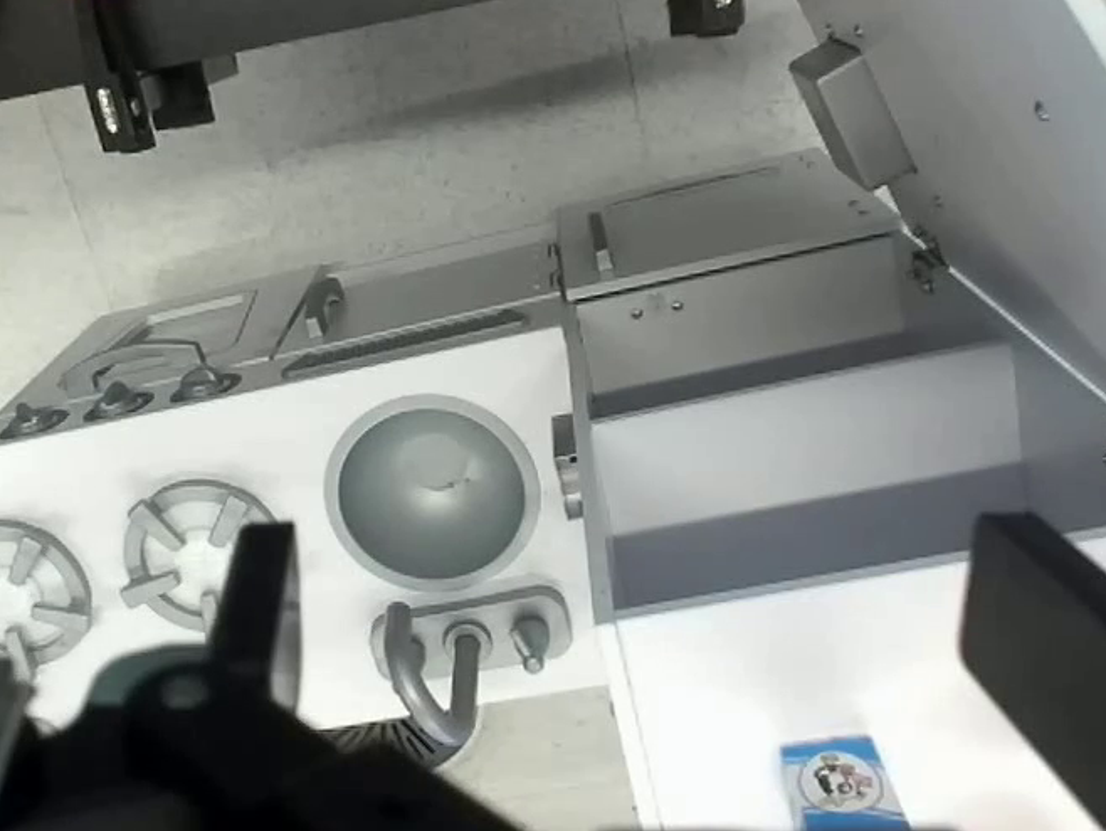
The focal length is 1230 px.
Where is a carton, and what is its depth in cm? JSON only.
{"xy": [842, 784], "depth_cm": 55.5}
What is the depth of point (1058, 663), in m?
0.140
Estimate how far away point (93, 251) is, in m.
1.379
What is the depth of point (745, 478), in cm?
70.1
